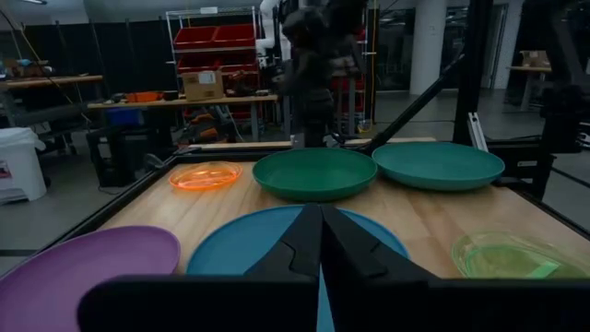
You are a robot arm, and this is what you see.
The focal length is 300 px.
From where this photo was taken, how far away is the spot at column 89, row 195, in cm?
244.6
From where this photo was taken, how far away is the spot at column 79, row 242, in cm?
40.6
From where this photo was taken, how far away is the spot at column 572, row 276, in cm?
33.8
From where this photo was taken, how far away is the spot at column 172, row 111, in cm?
302.5
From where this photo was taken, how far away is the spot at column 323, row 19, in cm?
44.5
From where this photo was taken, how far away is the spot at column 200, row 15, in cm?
360.4
